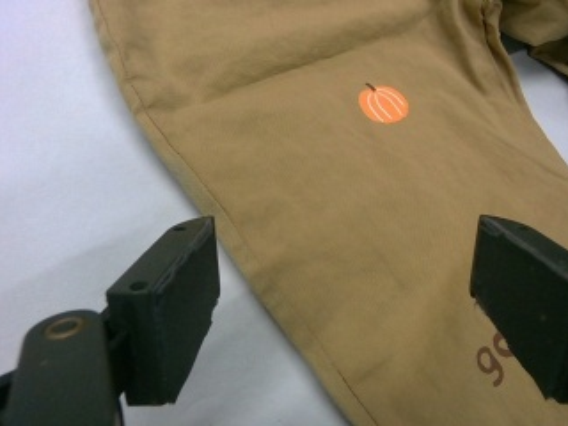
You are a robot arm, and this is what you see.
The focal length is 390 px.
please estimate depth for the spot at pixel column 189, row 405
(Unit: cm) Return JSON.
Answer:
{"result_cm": 11.7}
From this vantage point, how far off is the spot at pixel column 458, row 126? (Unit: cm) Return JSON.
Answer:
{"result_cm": 19.0}
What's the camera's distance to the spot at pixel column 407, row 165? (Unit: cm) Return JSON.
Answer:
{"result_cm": 17.2}
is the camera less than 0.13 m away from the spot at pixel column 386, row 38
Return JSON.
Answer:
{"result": false}
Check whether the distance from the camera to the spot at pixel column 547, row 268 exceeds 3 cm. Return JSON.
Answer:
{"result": true}
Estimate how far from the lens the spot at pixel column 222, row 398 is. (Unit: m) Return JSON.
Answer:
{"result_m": 0.119}
